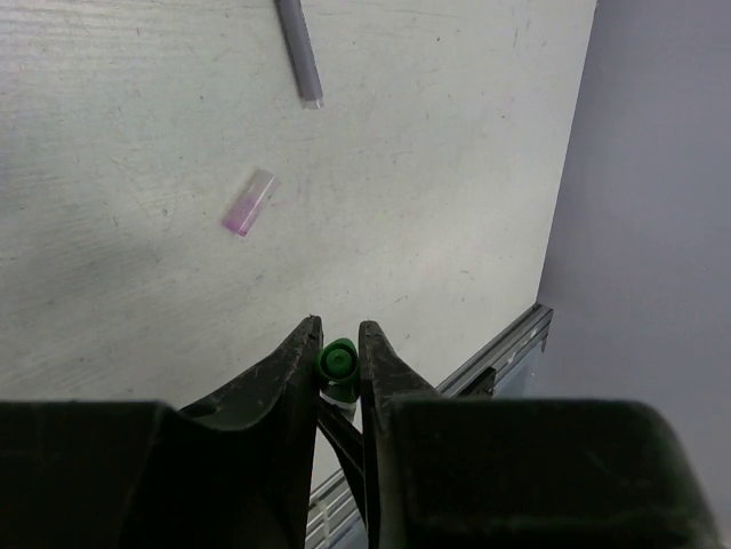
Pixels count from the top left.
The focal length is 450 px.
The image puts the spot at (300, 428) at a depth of 9.5cm.
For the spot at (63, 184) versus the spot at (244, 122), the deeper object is the spot at (244, 122).
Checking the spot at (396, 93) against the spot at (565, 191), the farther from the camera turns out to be the spot at (565, 191).
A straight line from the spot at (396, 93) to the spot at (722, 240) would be 50.4cm long.
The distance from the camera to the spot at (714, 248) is 57.0cm.
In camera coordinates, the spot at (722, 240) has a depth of 56.1cm.
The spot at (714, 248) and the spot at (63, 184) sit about 69.8cm from each other.
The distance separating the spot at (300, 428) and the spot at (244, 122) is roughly 19.2cm.
